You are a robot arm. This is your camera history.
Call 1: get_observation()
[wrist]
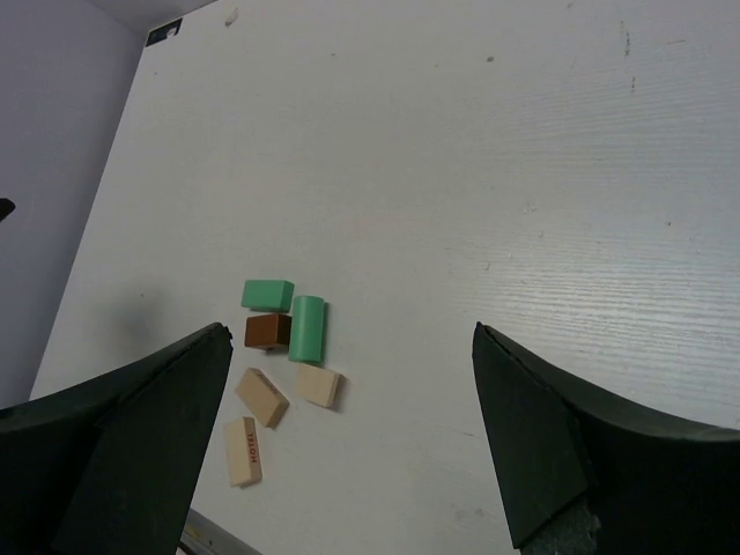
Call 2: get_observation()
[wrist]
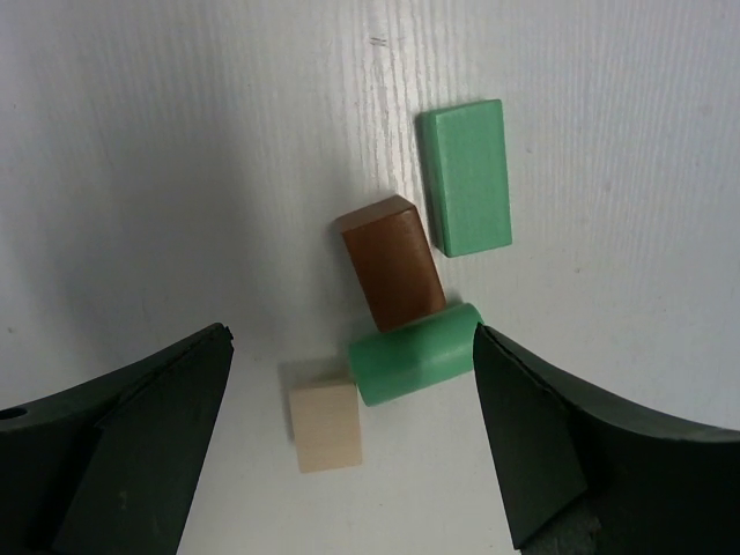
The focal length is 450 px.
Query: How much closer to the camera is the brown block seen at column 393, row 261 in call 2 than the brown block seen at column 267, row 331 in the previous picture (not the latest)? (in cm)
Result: 26.2
